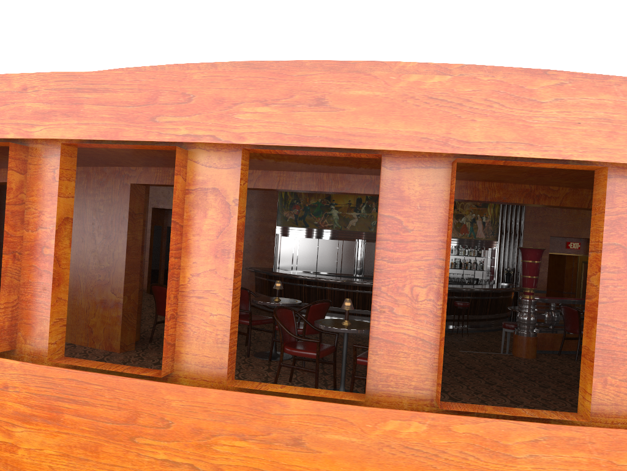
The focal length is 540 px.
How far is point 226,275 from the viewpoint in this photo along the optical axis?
3.46 m

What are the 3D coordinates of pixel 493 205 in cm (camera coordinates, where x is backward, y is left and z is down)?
(-1534, -510, -107)

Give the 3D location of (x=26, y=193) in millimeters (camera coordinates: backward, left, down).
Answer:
(-3843, 2035, -350)

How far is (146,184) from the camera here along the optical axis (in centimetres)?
651

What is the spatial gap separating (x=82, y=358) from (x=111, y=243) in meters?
1.39

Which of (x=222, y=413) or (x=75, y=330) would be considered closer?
(x=222, y=413)

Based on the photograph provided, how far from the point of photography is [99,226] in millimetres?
6742

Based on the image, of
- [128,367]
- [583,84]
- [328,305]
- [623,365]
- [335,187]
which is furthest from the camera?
[328,305]

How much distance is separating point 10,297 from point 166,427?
59.3 inches

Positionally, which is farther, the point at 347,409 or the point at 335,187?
the point at 335,187

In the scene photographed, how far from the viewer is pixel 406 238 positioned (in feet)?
10.8

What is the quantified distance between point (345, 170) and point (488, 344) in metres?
7.12

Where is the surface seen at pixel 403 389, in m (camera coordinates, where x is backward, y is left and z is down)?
(-3.29, -0.54, 0.89)

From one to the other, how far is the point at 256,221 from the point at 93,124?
11.4 meters

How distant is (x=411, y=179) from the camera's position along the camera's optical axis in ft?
10.8

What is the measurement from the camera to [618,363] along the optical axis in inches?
127

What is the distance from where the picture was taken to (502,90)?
3.03 meters

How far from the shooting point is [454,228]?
15.3m

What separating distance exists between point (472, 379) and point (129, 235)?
4458 mm

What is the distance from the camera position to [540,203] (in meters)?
5.67

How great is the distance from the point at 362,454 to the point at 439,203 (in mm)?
1531

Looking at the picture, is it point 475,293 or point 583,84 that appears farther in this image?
point 475,293

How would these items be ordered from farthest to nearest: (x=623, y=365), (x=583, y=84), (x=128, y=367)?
(x=128, y=367), (x=623, y=365), (x=583, y=84)
